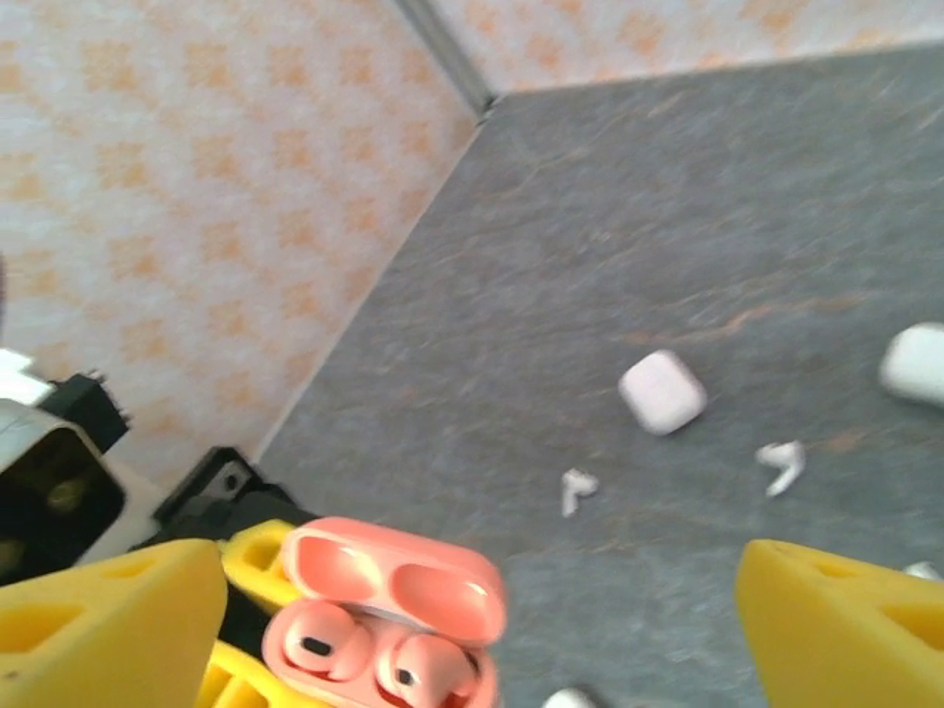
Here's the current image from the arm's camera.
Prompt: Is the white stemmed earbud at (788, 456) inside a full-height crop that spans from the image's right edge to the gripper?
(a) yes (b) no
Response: (a) yes

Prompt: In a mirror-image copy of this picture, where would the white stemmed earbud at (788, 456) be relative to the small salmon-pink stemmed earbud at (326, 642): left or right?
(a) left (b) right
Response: (a) left

